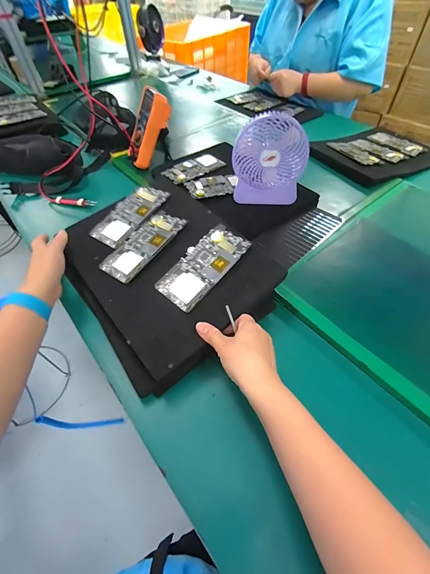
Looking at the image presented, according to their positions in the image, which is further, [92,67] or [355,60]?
[92,67]

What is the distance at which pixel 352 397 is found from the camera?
397mm

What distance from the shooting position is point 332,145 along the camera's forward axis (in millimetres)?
765

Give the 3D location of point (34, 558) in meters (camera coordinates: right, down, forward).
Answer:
(-0.554, 0.831, 0.841)

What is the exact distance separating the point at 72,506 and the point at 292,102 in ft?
5.321

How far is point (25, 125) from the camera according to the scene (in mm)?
871

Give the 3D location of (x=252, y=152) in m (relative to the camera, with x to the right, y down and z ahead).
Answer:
(0.072, -0.258, 0.525)

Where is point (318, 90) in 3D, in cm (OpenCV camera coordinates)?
(35.7, -67.8, 94.9)

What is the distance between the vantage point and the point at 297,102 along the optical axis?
3.341 ft

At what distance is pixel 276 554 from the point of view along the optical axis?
284mm

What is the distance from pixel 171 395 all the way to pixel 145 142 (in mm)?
603

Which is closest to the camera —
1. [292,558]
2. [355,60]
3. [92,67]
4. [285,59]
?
[292,558]

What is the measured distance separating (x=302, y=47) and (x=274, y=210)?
745 mm

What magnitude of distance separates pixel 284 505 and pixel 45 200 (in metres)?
0.796

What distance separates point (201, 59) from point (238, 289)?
168.1 centimetres

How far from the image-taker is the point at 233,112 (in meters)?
0.953

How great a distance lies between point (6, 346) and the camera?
0.345m

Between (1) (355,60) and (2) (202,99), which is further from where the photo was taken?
(2) (202,99)

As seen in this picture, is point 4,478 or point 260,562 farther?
point 4,478

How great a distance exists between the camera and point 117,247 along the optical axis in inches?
18.70

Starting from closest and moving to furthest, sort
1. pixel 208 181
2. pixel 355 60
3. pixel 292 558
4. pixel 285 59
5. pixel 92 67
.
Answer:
pixel 292 558 < pixel 208 181 < pixel 355 60 < pixel 285 59 < pixel 92 67

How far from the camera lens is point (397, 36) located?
3.744 feet

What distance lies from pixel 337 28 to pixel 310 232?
2.478 ft
